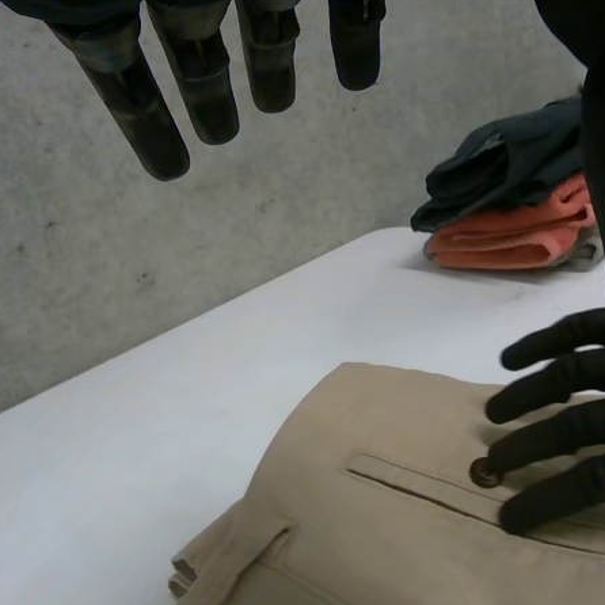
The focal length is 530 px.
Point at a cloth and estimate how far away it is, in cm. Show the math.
Position in the image: (512, 162)
Edge pixels: (483, 126), (509, 206)
Size in the image = √((509 - 483)² + (206 - 126)²) = 84 px
Physical size ≈ 8.5 cm
Distance from the camera = focal length · physical size / size in the image = 530 · 8.5 / 84 = 53.6 cm
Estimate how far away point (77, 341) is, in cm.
60.4
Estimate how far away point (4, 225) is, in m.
0.540
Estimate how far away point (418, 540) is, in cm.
23.2
